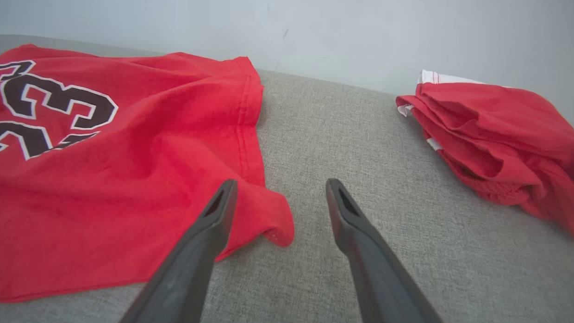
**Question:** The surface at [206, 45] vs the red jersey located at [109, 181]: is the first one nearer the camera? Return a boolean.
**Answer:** False

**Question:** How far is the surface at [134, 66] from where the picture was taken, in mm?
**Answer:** Roughly 201 millimetres.

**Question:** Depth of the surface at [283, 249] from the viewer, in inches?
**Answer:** 5.1 inches.

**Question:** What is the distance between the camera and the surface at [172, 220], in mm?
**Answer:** The camera is 137 millimetres from the surface at [172, 220].

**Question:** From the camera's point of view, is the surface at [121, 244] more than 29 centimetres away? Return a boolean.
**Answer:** False

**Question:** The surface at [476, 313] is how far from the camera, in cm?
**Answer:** It's roughly 11.8 centimetres from the lens.

